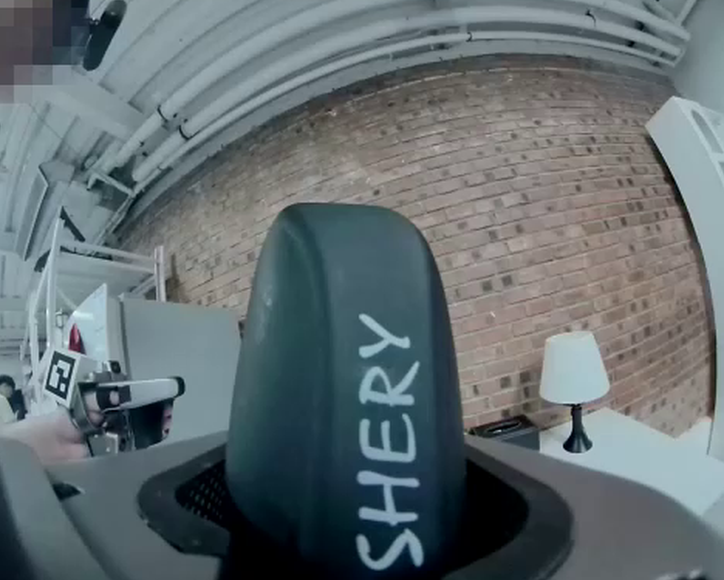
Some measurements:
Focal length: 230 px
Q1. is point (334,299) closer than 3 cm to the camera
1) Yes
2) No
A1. 2

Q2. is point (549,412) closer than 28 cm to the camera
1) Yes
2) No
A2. 2

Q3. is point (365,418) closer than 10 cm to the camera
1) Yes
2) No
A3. 1

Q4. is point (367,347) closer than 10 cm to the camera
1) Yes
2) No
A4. 1

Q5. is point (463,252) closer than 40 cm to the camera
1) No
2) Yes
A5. 1

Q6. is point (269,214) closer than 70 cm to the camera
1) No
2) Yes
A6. 1

